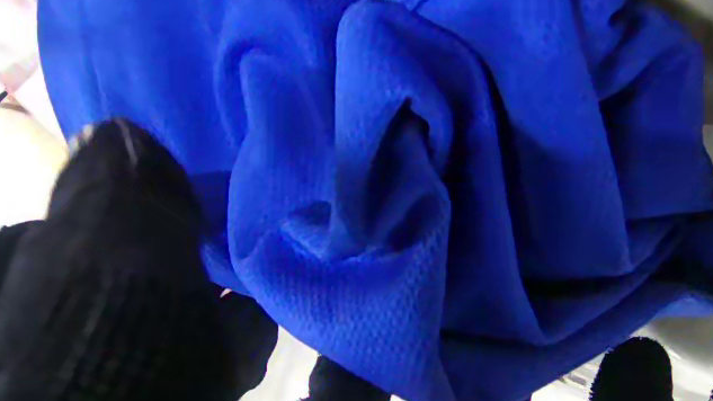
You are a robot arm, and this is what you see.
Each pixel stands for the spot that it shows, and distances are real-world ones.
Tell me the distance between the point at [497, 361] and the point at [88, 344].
69 mm
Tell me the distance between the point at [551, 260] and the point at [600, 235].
9 mm
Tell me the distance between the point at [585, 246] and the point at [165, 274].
71 mm
